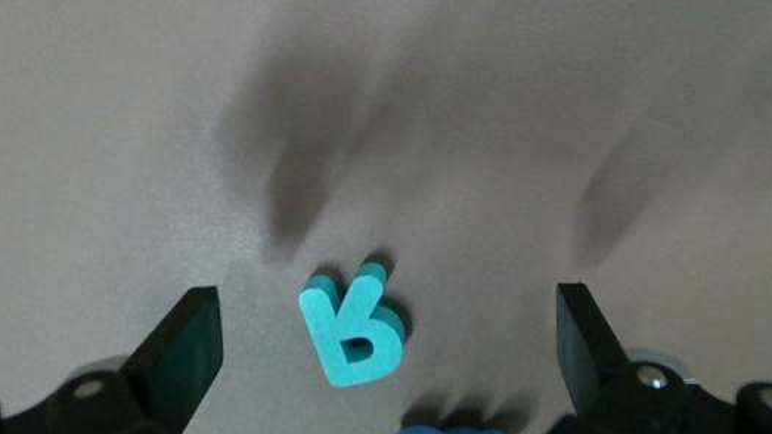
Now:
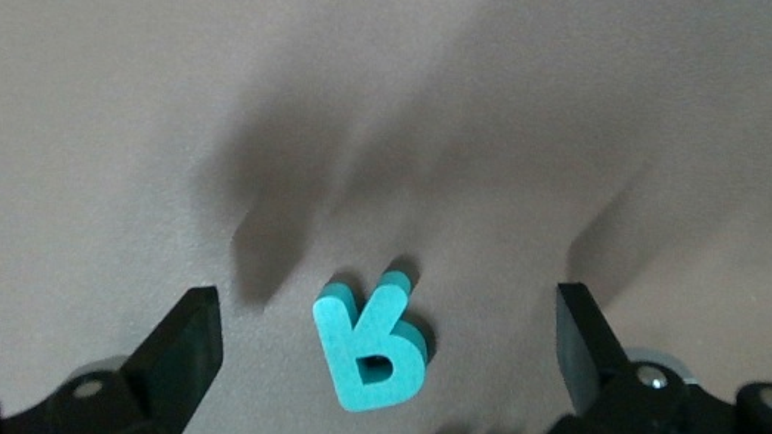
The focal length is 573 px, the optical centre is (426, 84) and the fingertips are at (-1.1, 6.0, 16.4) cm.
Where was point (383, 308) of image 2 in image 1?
[361, 296]
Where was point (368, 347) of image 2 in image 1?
[350, 331]
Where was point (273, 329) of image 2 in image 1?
[265, 318]
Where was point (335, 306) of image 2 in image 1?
[319, 296]
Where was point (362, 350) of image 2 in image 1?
[345, 334]
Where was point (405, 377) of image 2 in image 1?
[385, 355]
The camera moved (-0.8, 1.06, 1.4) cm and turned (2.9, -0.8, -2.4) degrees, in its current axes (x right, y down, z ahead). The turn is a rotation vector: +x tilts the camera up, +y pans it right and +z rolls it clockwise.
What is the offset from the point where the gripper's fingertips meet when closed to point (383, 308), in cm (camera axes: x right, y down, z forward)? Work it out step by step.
Same point in image 1: (361, 296)
Lens distortion: small
Without the rotation = (361, 296) rotated by (-2.9, 0.8, 2.4) degrees = (358, 326)
Shift in x = 358 − 383 = -25 px
Pixels from centre = 358 − 426 = -68 px
Depth = (focal length × move right − pixels from centre × move ahead) ÷ shift = (573 × (-0.8) − (-68) × 1.4) ÷ (-25) = (-458.4 − (-95.2)) ÷ (-25) = -363.2 ÷ (-25) = 14.5 cm
Right of the camera = (x − centre x) × depth ÷ focal length = (383 − 426) × 14.5 ÷ 573 = -1.1 cm
Down from the camera = (y − centre y) × depth ÷ focal length = (308 − 84) × 14.5 ÷ 573 = 5.7 cm
From the fingertips = (right, down, depth) − fingertips = (-1.1, 5.7, 14.5) − (-1.1, 6.0, 16.4) = (0.0, -0.3, -1.9) cm
If I closed now, would that point be between the fingertips? yes
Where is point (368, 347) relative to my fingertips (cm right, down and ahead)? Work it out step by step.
Same point in image 1: (350, 331)
Lens distortion: small
Without the rotation = (350, 331) rotated by (-2.9, 0.8, 2.4) degrees = (345, 362)
Shift in x = 345 − 368 = -23 px
Pixels from centre = 345 − 426 = -81 px
Depth = (focal length × move right − pixels from centre × move ahead) ÷ shift = (573 × (-0.8) − (-81) × 1.4) ÷ (-23) = (-458.4 − (-113.4)) ÷ (-23) = -345 ÷ (-23) = 15.0 cm
Right of the camera = (x − centre x) × depth ÷ focal length = (368 − 426) × 15.0 ÷ 573 = -1.5 cm
Down from the camera = (y − centre y) × depth ÷ focal length = (347 − 84) × 15.0 ÷ 573 = 6.9 cm
From the fingertips = (right, down, depth) − fingertips = (-1.5, 6.9, 15.0) − (-1.1, 6.0, 16.4) = (-0.4, 0.9, -1.4) cm
If I closed now, would that point be between the fingertips? yes
